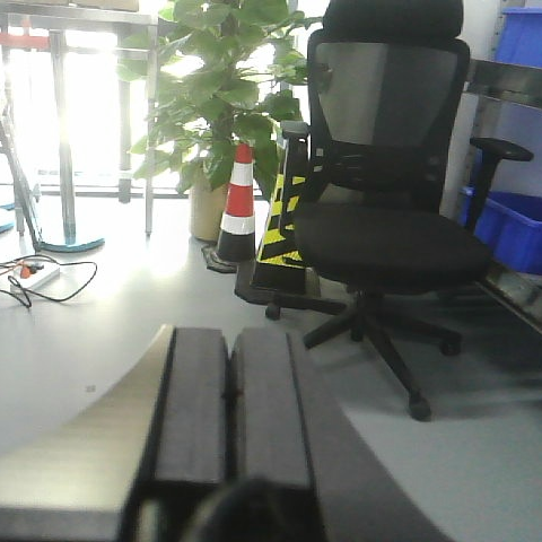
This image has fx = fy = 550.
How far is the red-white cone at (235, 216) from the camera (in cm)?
220.0
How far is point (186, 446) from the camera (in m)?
0.079
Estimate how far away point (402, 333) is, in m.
1.868
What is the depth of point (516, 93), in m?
1.527
